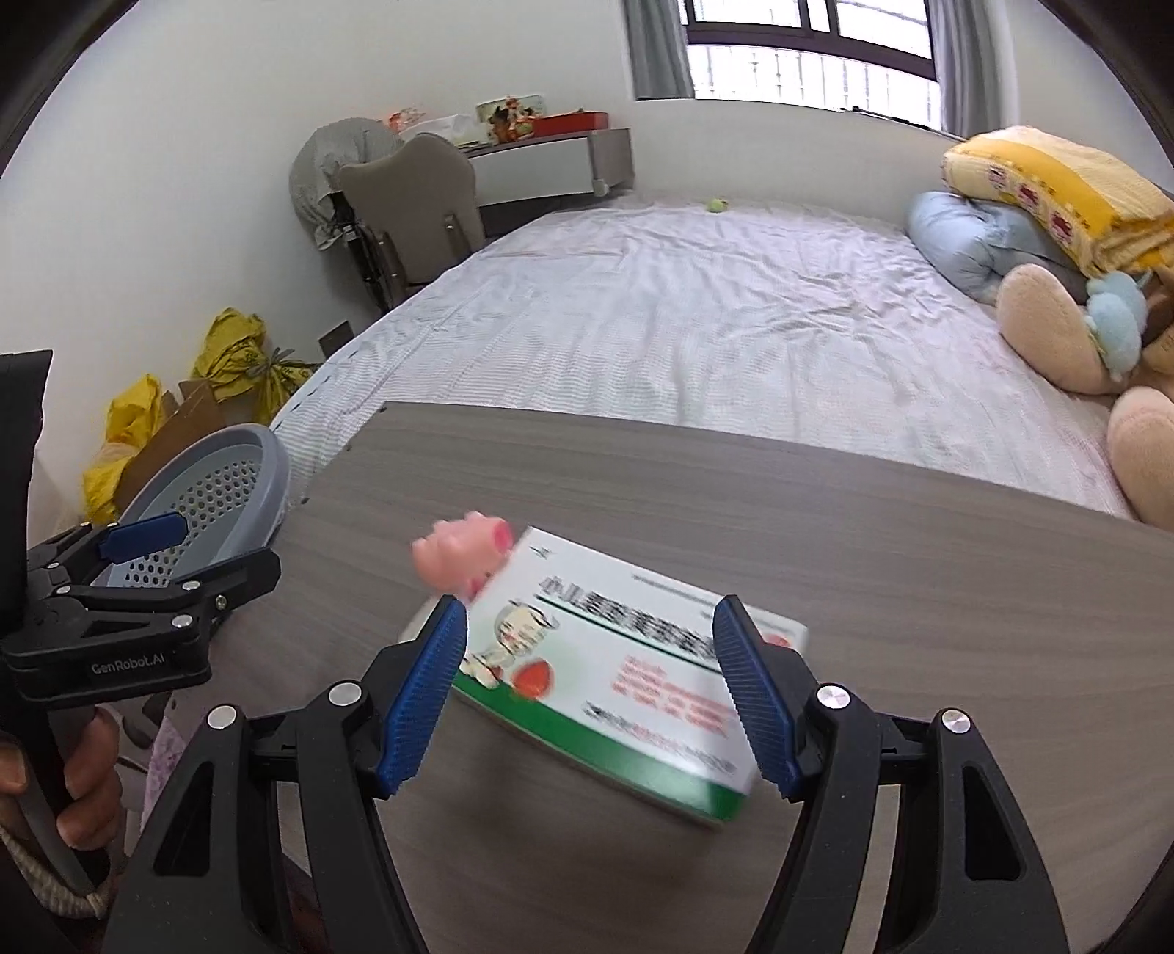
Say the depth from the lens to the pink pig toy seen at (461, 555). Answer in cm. 17.7 centimetres, roughly.
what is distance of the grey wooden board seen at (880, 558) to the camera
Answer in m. Depth: 0.195 metres.
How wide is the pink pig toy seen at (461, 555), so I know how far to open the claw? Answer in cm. About 4.2 centimetres, judging by the image.
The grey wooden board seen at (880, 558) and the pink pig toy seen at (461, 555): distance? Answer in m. roughly 0.202 metres
